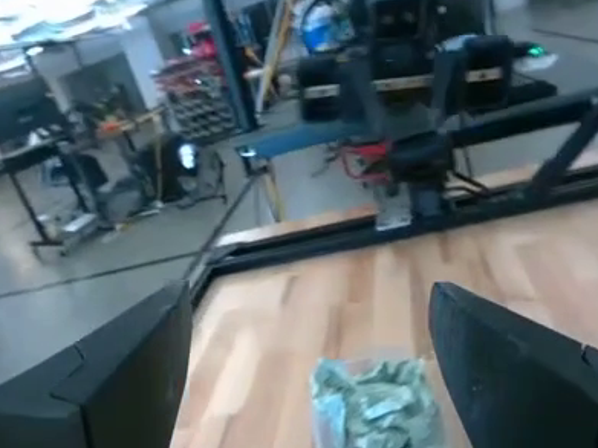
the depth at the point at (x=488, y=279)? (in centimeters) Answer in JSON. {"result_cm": 60.1}
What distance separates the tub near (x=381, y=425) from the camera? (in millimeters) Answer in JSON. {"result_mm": 378}
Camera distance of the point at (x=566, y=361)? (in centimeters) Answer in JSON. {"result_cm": 7.2}
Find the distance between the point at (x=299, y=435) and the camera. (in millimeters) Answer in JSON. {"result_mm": 462}
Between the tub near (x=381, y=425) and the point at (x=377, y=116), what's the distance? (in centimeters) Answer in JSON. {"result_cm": 26.9}
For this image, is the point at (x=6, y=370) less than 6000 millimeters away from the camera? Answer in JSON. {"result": true}
